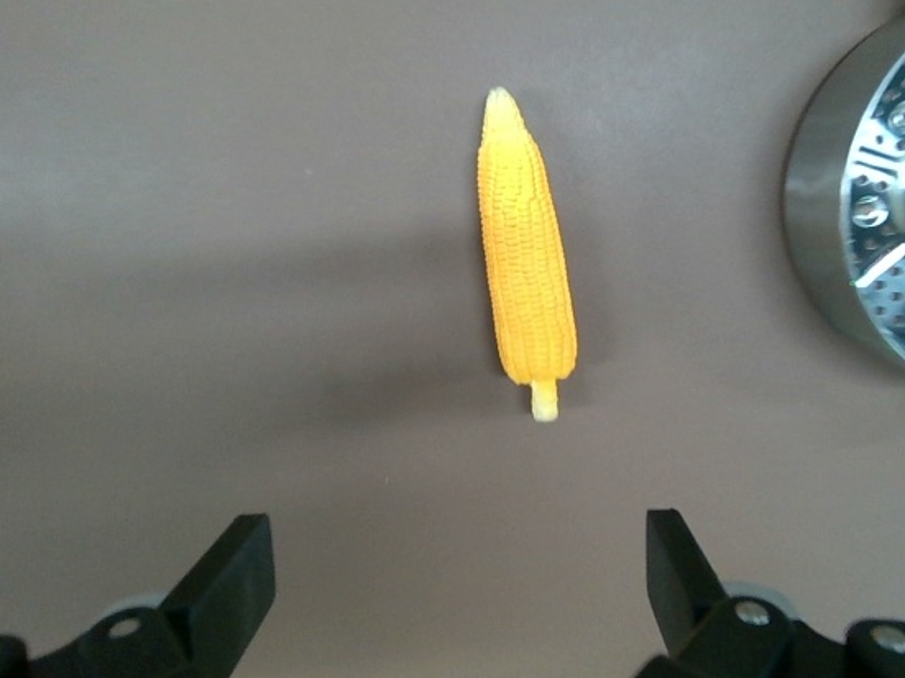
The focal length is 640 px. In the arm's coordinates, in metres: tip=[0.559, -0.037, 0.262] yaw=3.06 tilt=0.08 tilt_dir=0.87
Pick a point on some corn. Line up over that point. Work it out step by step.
Corn: at (534, 319)
Spot straight below the gripper: (498, 322)
Gap right in the picture ≈ 0.022 m
Gap up in the picture ≈ 0.004 m
Picture right, in the arm's axes = (cos(yaw), sin(yaw)) = (cos(3.06), sin(3.06)) = (-0.997, 0.082)
Picture up, in the arm's axes = (-sin(yaw), cos(yaw)) = (-0.082, -0.997)
Move = gap right × picture right + gap up × picture up = 0.022 × (-0.997, 0.082) + 0.004 × (-0.082, -0.997) = (-0.022, -0.002) m
Goal = tip + move = (0.559, -0.037) + (-0.022, -0.002) = (0.537, -0.039) m
Length of the move = √((-0.022)² + (-0.002)²) = 0.022 m
Lined up before moving (within 0.02 m)? 0.022 ≥ 0.02, so no
